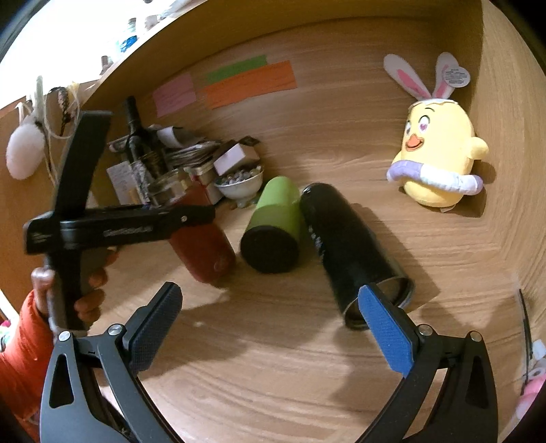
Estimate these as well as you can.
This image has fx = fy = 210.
### distance camera the black flask at (347, 245)
Tell me briefly.
Approximately 6.7 in.

### Which is further into the scene, pixel (310, 163) or the wooden worktop at (273, 357)? Tell me briefly.
Pixel (310, 163) is farther.

### How far off is pixel (430, 314) from whoever took this picture? Tell me briefly.
The camera is 5.5 in from pixel (430, 314).

### Which is closest to the camera between pixel (369, 232) and pixel (161, 250)? Tell me briefly.
Pixel (369, 232) is closer.

### Judge whether pixel (96, 196) lies more than 28 in away from the camera.
no

### How far does the camera sit from pixel (298, 399)? Tell me briefly.
Pixel (298, 399) sits about 4.6 in away.

### How far away from the viewer does pixel (296, 278) sit? Tell me briefly.
Close to 9.1 in.

